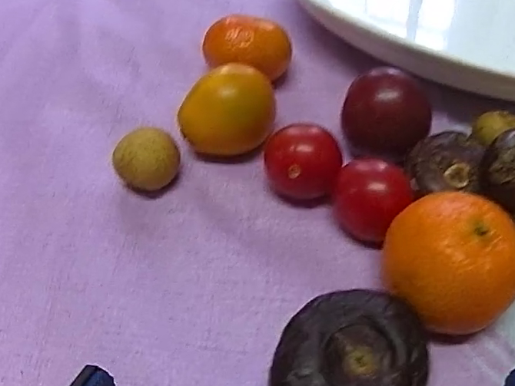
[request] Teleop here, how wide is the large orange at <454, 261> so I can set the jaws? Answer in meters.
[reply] Something like 0.043 meters.
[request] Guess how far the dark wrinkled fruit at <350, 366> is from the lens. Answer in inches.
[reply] Approximately 4.8 inches.
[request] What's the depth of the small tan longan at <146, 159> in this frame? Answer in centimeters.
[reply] It's about 17.1 centimeters away.
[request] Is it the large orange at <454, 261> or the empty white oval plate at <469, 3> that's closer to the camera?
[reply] The large orange is in front.
